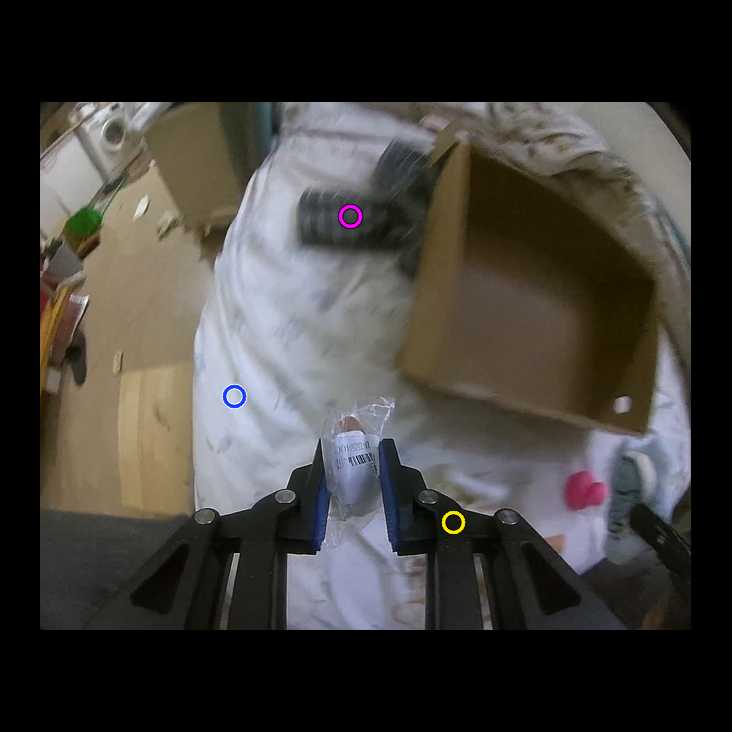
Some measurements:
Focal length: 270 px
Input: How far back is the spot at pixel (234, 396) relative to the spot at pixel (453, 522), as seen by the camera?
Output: around 5.7 inches
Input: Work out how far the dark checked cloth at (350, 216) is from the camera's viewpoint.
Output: around 10.3 inches
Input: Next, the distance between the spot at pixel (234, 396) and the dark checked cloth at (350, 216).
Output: around 8.8 inches
